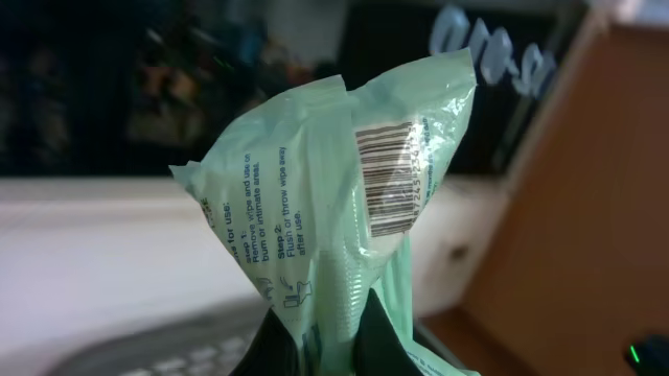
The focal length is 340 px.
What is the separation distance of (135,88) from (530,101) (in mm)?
804

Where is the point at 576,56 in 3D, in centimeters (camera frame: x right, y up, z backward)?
(55.0, 30.1, -76.5)

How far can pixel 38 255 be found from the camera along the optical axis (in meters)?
0.355

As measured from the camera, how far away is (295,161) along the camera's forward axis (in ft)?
0.246

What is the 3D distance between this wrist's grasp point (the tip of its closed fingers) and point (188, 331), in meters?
0.349

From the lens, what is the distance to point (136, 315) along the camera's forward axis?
1.472ft

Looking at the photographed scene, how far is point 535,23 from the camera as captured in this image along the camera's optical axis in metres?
0.681

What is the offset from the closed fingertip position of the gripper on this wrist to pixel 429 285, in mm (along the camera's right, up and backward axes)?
(238, -211, -762)

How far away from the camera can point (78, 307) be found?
0.402 meters

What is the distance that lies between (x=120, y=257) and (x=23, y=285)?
0.298 ft

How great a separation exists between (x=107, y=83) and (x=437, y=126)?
0.405 meters

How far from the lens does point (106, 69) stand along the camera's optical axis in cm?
35.9

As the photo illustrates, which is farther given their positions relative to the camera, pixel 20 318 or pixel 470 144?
pixel 470 144

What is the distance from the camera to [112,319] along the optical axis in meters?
0.432

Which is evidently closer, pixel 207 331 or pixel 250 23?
pixel 207 331

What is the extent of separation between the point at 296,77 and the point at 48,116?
285 millimetres

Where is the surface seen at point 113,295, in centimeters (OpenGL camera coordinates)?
(-27.7, -13.3, -41.9)

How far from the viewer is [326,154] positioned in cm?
7.6

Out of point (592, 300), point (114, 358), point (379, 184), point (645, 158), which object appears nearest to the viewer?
point (379, 184)

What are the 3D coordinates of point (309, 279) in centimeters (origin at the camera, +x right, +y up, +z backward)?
(-0.5, -1.9, -7.0)

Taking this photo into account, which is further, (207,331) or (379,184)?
(207,331)

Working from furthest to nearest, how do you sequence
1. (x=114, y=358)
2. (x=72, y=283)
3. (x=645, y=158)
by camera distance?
(x=645, y=158) → (x=72, y=283) → (x=114, y=358)

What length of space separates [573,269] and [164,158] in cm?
87.8

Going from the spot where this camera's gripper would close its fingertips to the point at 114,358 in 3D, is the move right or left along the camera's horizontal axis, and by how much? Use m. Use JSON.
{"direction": "left", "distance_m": 0.216}

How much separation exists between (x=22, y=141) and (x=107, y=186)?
86 mm

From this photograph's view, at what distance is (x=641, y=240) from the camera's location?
685 millimetres

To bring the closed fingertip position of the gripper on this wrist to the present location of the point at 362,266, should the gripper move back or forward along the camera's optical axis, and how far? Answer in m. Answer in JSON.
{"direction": "back", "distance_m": 0.024}
